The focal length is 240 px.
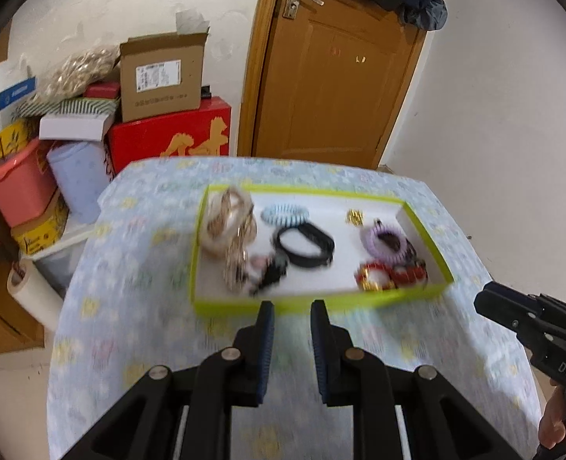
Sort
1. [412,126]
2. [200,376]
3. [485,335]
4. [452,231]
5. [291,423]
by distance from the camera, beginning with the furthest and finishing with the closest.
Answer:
[412,126]
[452,231]
[485,335]
[291,423]
[200,376]

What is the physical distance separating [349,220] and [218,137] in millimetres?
601

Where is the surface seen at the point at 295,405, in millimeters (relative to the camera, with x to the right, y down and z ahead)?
(8, 133, 148)

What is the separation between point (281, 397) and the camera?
15.2 cm

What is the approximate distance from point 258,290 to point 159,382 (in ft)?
0.519

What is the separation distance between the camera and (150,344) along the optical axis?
162 mm

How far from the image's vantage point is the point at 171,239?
24.7 centimetres

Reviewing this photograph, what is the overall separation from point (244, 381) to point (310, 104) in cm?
106.0

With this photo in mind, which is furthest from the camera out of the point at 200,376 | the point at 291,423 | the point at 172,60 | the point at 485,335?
the point at 172,60

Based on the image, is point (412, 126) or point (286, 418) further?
point (412, 126)

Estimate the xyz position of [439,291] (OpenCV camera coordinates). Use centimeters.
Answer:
(18.1, 6.9, 22.8)

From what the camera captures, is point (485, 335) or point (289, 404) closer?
point (289, 404)

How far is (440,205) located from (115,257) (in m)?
0.545

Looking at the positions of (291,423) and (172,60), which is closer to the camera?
(291,423)

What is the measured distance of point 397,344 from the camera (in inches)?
7.72

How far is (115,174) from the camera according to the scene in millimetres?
614

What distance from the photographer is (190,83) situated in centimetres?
57.0

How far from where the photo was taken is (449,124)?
0.968 metres

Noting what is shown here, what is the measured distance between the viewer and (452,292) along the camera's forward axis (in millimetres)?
253

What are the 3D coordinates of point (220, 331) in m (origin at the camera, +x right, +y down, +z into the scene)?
(-0.054, 0.085, 0.185)

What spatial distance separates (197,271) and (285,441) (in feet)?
0.533

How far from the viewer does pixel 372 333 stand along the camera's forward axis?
8.00 inches

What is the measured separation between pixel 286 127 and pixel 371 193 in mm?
713
